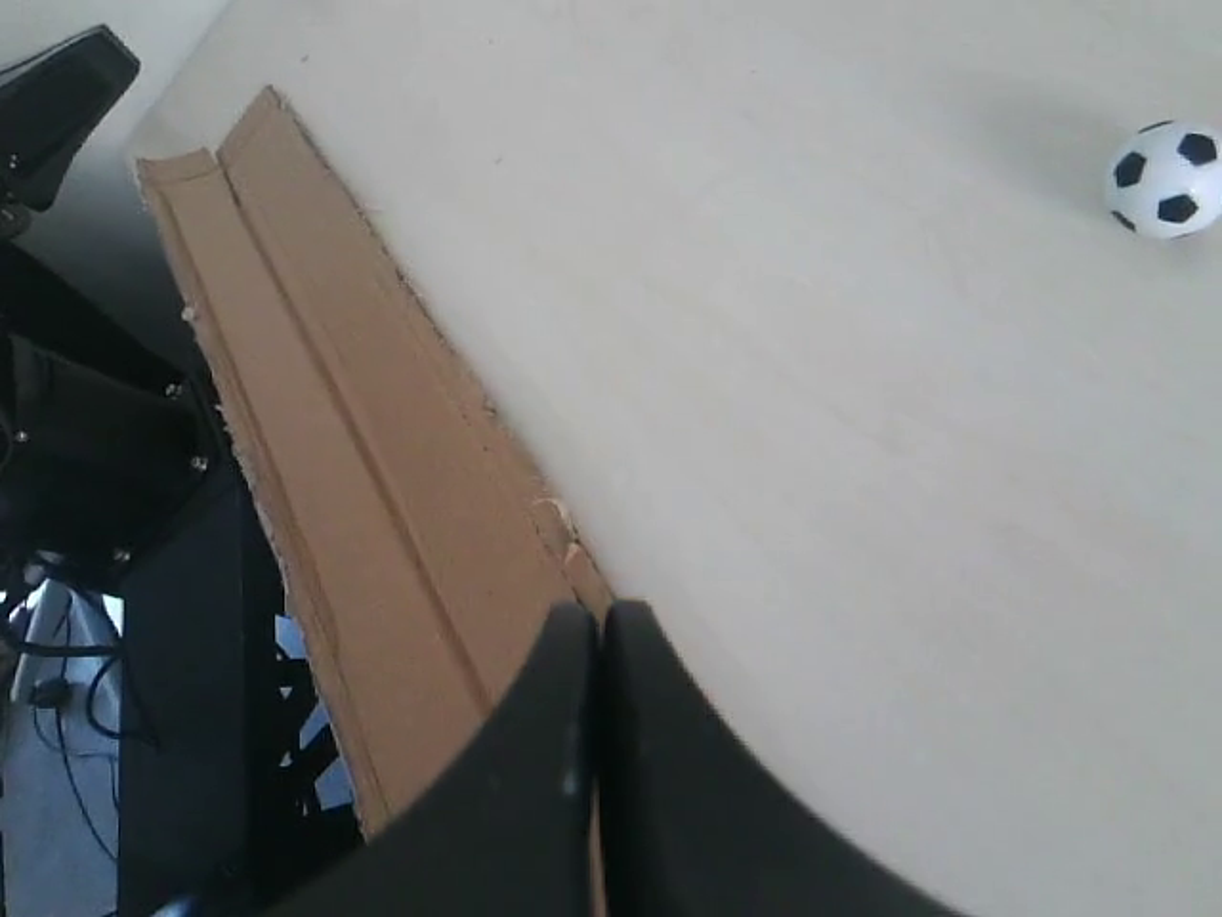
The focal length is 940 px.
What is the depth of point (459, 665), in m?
0.400
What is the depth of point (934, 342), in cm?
34.2
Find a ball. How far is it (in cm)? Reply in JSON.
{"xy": [1163, 182], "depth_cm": 28.3}
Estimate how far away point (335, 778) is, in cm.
42.3
